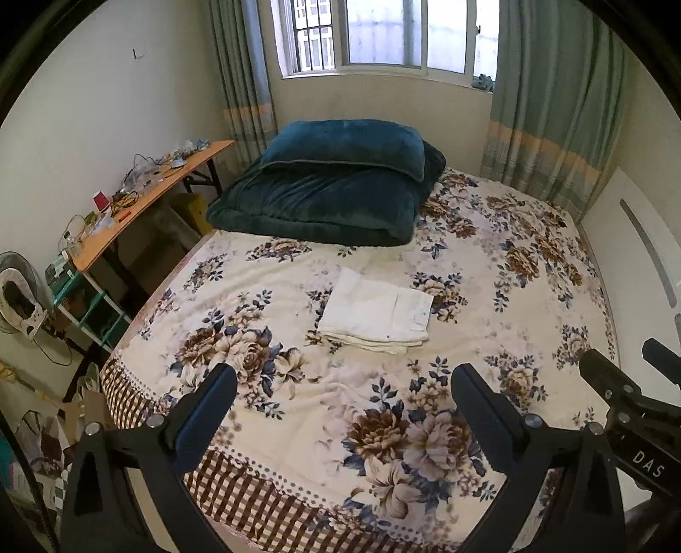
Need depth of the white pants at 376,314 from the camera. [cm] 71.4 cm.
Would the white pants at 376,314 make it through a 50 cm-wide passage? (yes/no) Yes.
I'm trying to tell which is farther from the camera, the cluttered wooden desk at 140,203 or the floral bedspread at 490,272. The cluttered wooden desk.
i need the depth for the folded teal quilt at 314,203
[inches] 35.4 in.
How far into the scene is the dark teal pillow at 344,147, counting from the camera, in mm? 901 mm.
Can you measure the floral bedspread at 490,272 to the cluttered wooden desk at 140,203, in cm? 155.8 cm.
